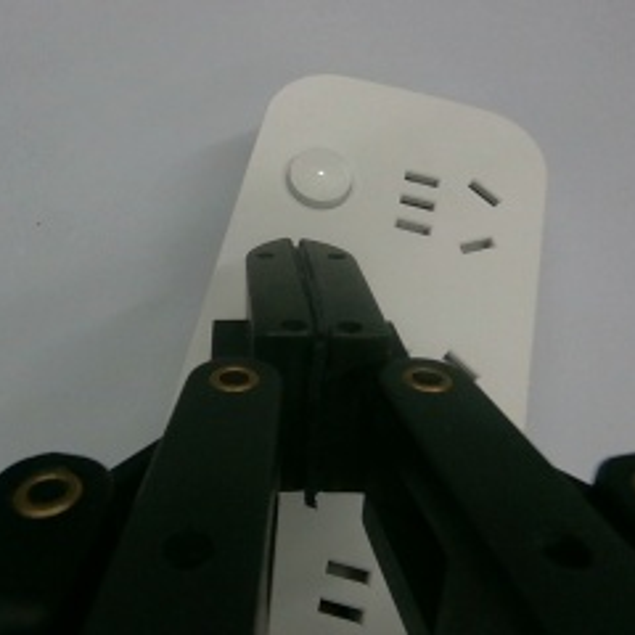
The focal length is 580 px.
**Wider than 1.1in? I mean the round button. Return a boolean.**
false

